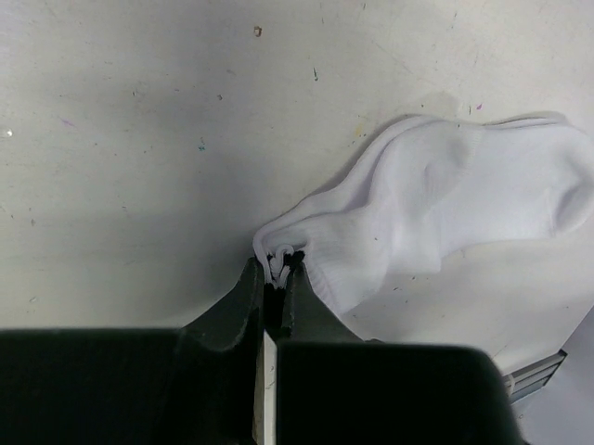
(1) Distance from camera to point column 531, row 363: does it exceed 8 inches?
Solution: yes
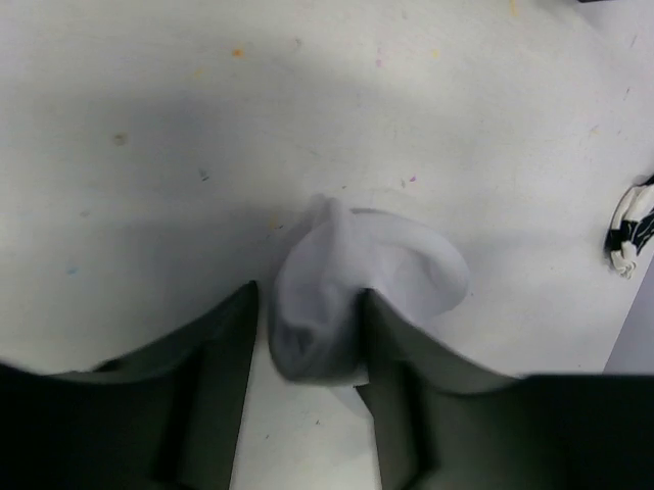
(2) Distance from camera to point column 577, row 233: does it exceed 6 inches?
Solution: yes
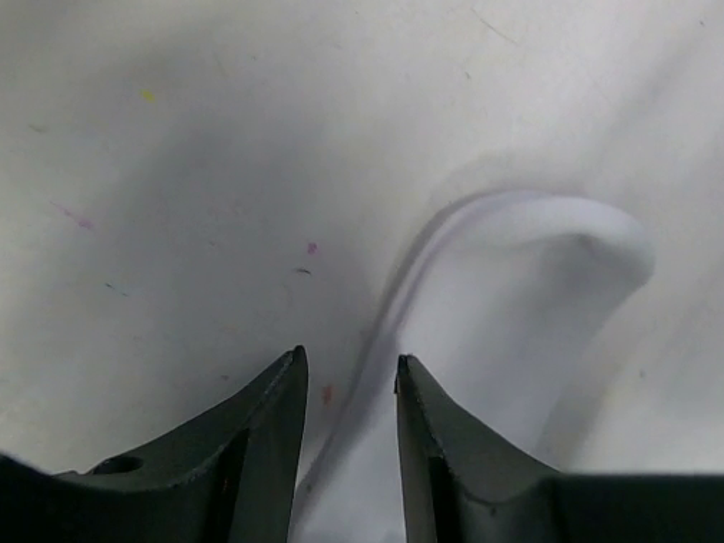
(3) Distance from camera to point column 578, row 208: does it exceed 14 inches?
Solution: no
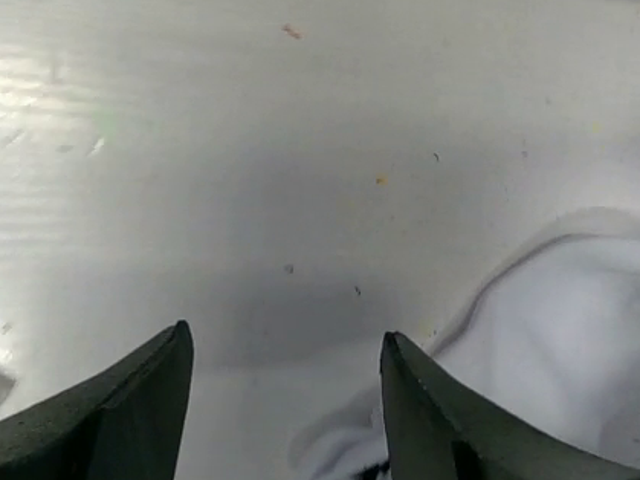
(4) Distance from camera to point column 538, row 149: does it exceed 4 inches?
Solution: yes
